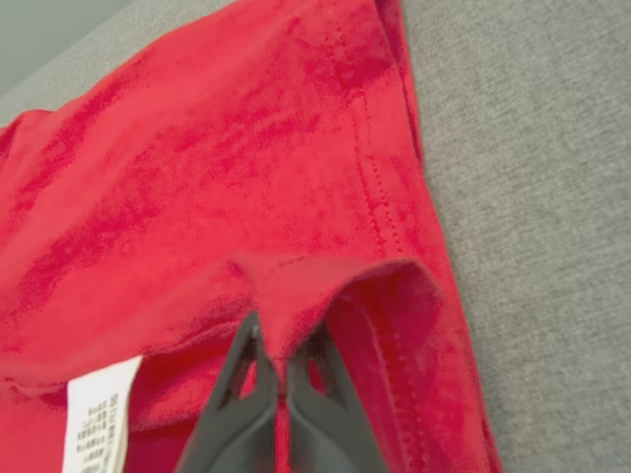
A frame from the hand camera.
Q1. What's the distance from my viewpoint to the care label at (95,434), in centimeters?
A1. 11.6 centimeters

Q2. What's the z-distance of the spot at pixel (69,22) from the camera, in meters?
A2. 0.630 meters

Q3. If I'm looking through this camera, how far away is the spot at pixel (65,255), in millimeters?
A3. 196 millimeters

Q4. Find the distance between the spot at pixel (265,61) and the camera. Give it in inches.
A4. 7.4 inches

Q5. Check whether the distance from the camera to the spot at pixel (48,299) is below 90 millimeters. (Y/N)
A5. N

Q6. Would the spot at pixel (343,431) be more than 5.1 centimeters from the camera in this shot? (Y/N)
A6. Y

